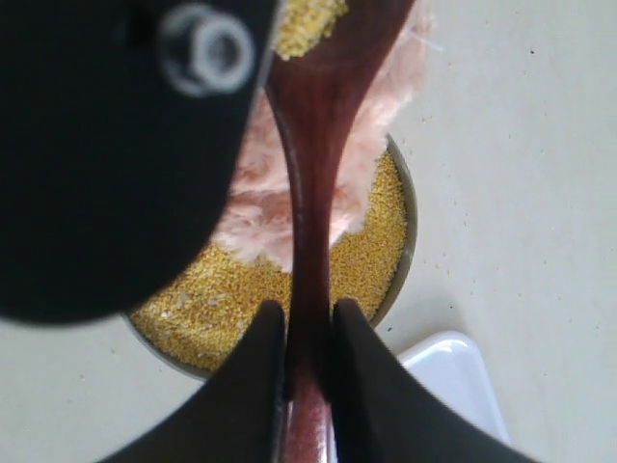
distance from camera to the wooden spoon at (313,193)?
Answer:
0.104 m.
What's the depth to the point at (479,89)?
Answer:
0.324 m.
Give me the direct distance from the wooden spoon at (313,193) to the point at (605,312).
Answer:
0.400 m.
which is deeper the point at (589,305) or the point at (307,320)
Answer:
The point at (589,305).
Work out how far the point at (605,312) is from the camera's viewpoint.
Answer:
0.403 m.
Camera-wise, the point at (604,271) or the point at (420,417), which is closer?
Answer:
The point at (420,417).
Are the camera and the point at (597,40) separated by more than 0.2 m? Return a boolean.
Answer:
True
Measure how far the point at (420,417) and the point at (589,305) are from each other.
Answer:
0.393 m.
